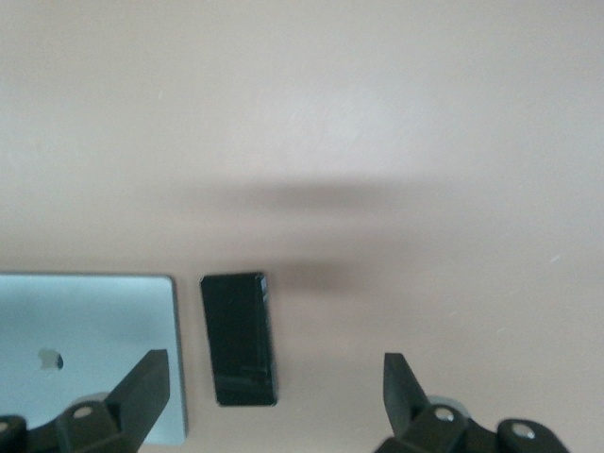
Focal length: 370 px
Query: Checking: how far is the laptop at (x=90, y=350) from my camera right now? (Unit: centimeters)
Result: 42 cm
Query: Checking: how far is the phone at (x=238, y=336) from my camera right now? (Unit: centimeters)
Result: 41 cm
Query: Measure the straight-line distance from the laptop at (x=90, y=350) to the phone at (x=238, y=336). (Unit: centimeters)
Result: 18 cm
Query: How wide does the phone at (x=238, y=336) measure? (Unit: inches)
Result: 3 in
